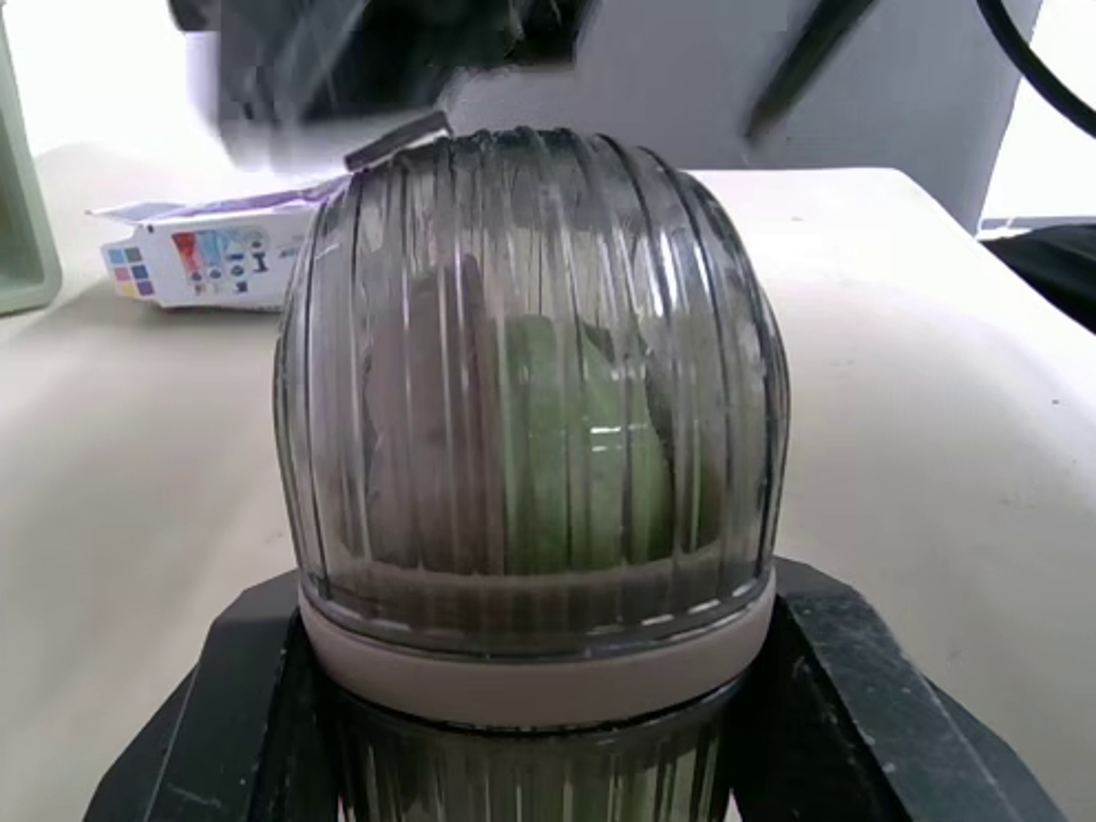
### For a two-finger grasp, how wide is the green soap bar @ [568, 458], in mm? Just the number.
11

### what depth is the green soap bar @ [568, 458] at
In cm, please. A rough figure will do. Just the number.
6

